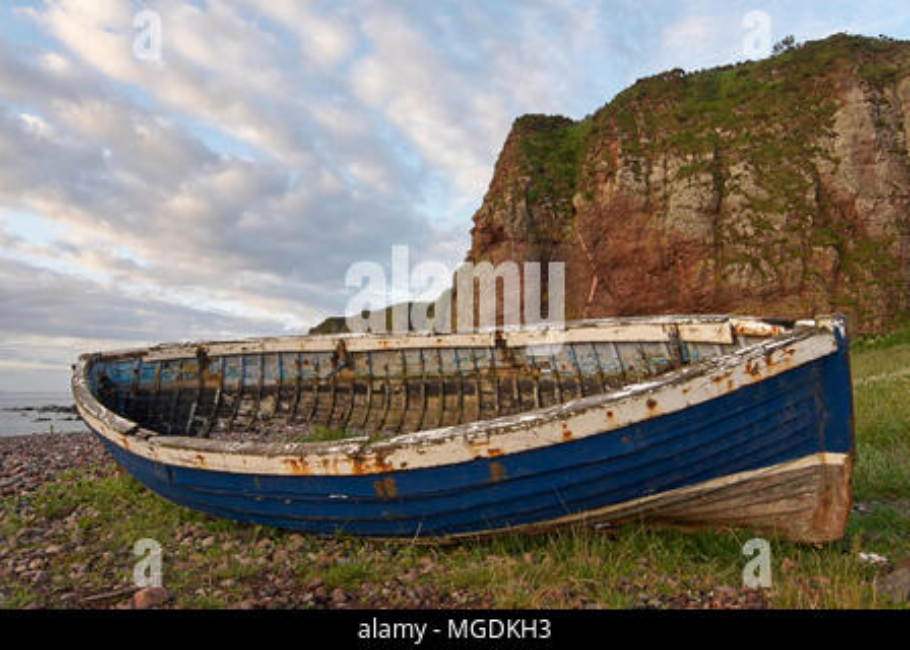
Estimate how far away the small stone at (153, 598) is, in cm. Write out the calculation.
Edges: (132, 599), (169, 596)
True span ~ 27.0 cm
Span in the image = sqrt((169 - 132)**2 + (599 - 596)**2) = 37 px
Focal length ~ 540 px
Depth = focal length * true span / span in the image = 540 * 27.0 / 37 = 394.1 cm
